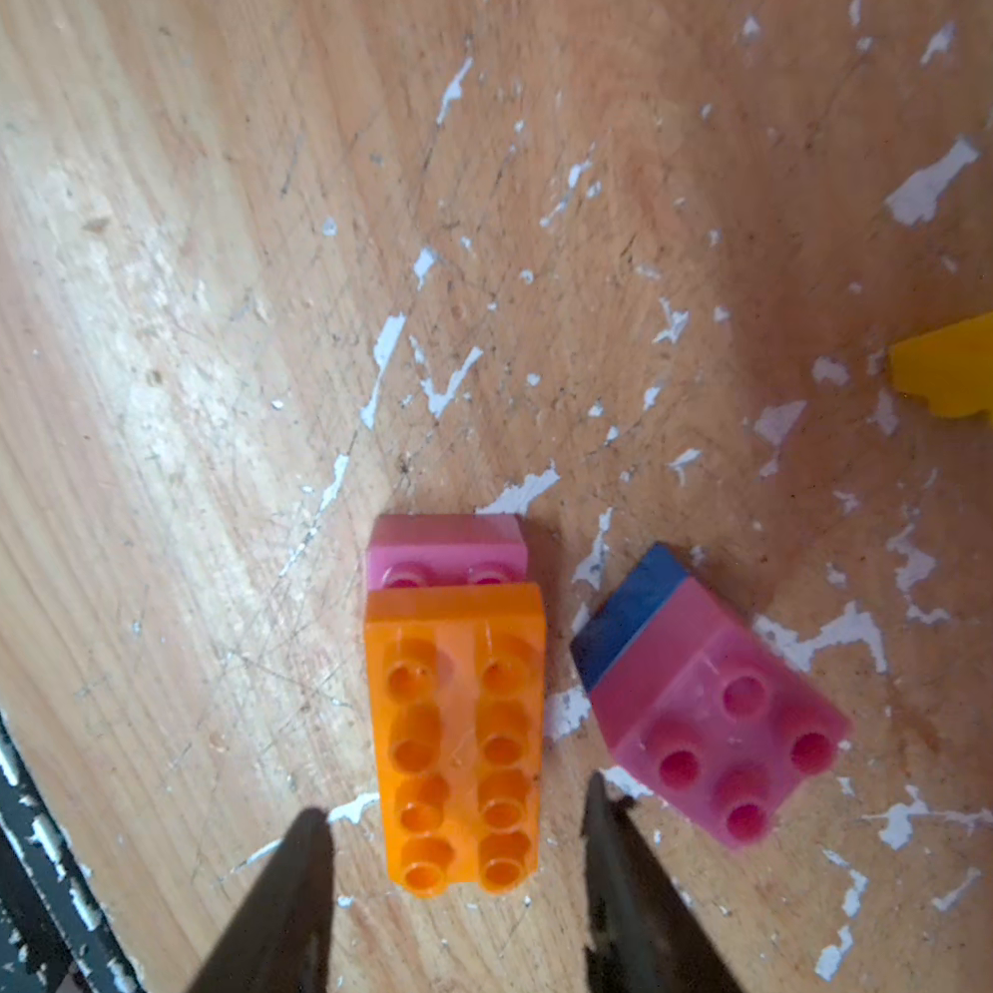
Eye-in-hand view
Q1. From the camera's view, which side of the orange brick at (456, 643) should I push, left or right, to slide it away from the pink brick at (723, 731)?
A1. right

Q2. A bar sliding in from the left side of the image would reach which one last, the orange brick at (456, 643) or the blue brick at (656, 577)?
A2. the blue brick

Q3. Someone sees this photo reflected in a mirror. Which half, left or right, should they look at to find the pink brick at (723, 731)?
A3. left

